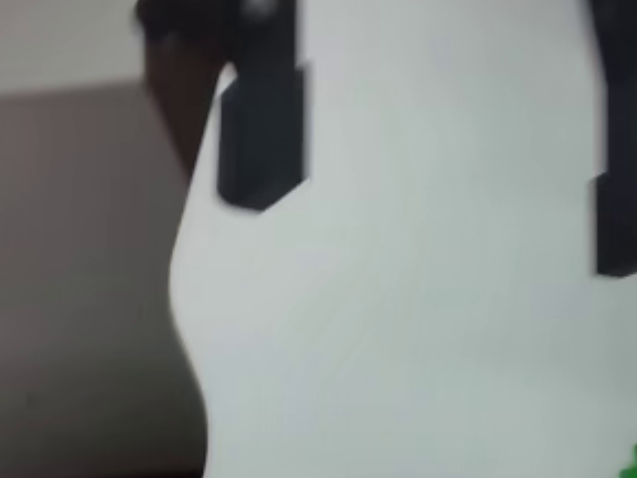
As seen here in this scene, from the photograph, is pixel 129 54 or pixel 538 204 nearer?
pixel 538 204

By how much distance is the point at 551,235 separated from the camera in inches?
14.20

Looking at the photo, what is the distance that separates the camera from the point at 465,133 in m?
0.382

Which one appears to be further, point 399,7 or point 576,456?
point 399,7

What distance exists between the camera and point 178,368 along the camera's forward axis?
0.901m

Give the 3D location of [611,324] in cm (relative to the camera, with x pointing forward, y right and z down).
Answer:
(34.4, 7.6, 2.2)

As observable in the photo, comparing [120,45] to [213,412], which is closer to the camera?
[213,412]

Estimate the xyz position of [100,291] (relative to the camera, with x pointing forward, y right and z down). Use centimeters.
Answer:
(81.5, -13.1, 3.2)

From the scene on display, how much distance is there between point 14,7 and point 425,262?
0.402 meters

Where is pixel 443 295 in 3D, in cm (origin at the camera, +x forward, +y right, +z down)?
(35.7, 3.3, 1.5)

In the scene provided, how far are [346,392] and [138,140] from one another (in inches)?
14.34

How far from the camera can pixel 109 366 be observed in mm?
904

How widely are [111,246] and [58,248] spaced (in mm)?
32

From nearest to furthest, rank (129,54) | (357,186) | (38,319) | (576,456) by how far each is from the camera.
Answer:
(576,456)
(357,186)
(129,54)
(38,319)

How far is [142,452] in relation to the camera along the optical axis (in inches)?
40.62

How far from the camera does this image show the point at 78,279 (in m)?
0.807

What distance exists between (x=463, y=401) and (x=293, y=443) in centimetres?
4.5

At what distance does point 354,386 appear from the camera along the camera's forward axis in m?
0.347

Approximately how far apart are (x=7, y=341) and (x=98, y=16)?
0.909ft

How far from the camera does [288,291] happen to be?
0.366 meters

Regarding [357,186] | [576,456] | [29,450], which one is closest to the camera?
[576,456]

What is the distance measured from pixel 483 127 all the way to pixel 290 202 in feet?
0.192

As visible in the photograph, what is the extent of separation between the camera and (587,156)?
37.2 cm
